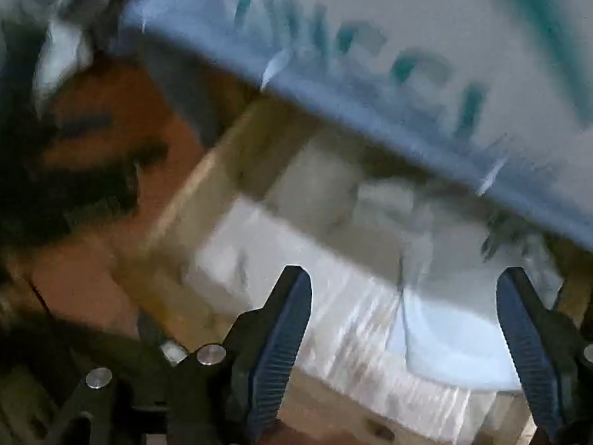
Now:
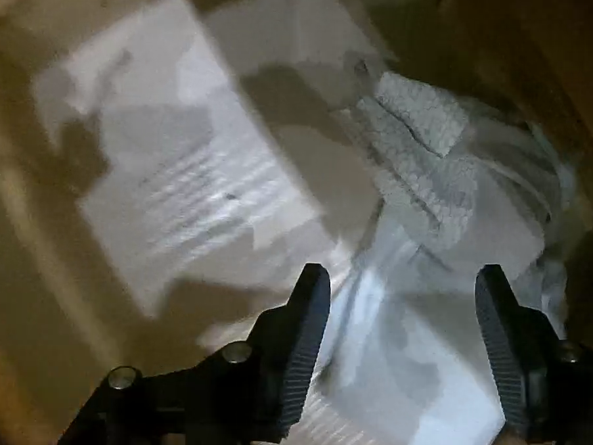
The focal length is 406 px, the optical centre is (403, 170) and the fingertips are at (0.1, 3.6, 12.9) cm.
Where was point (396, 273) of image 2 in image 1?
[423, 285]
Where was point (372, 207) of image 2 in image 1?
[398, 257]
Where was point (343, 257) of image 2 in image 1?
[392, 291]
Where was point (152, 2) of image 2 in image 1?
[229, 207]
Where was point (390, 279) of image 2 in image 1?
[422, 290]
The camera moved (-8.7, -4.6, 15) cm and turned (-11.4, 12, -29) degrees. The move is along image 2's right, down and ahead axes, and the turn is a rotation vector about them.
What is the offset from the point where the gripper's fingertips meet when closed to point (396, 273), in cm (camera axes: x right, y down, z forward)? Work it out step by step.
In image 1: (423, 285)
Lens distortion: small
With the camera's turn undone = (423, 285) rotated by (11.4, -12, 29) degrees = (303, 180)
Shift in x = 303 - 396 = -93 px
Pixels from centre = 303 - 403 = -100 px
Depth = (focal length * move right - pixels from centre * move ahead) / shift = (406 * (-8.7) - (-100) * 15) / (-93) = (-3532.2 - (-1500)) / (-93) = -2032.2 / (-93) = 21.9 cm
Right of the camera ~ -0.4 cm
Down from the camera ~ 5.7 cm
From the fingertips = (right, down, depth) - fingertips = (-0.4, 5.7, 21.9) - (0.1, 3.6, 12.9) = (-0.5, 2.1, 9.0) cm
Would the fingertips close on that exact spot? no
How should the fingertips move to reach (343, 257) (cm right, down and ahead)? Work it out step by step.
In image 1: (392, 291)
Lens distortion: small
With the camera's turn undone = (392, 291) rotated by (11.4, -12, 29) degrees = (272, 171)
Shift in y = 171 - 257 = -86 px
Pixels from centre = 171 - 170 = 1 px
Depth = (focal length * move down - pixels from centre * move ahead) / shift = (406 * (-4.6) - 1 * 15) / (-86) = (-1867.6 - 15) / (-86) = -1882.6 / (-86) = 21.9 cm
Right of the camera ~ -3.3 cm
Down from the camera ~ 4.9 cm
From the fingertips = (right, down, depth) - fingertips = (-3.3, 4.9, 21.9) - (0.1, 3.6, 12.9) = (-3.4, 1.3, 9.0) cm
Would the fingertips close on that exact spot? no
